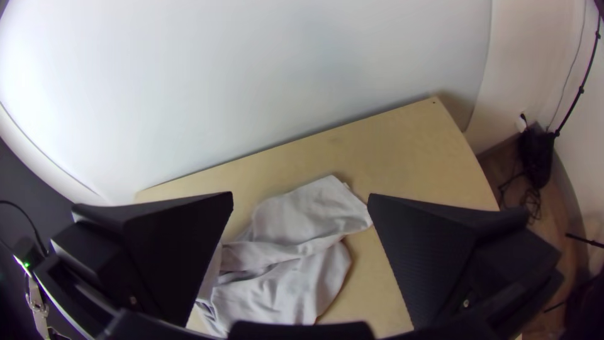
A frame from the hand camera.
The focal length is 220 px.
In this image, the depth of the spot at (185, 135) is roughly 0.565 metres.
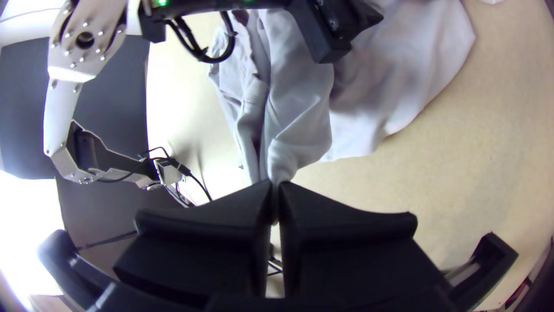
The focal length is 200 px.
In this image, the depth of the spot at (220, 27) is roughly 0.339 metres.
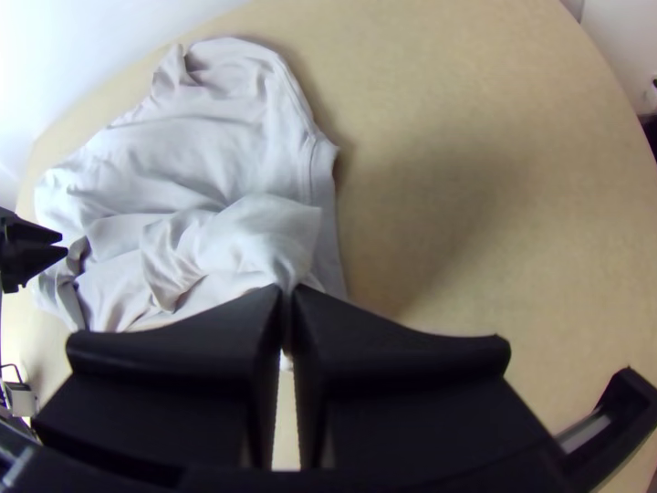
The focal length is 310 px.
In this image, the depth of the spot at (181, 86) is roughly 0.337 metres.
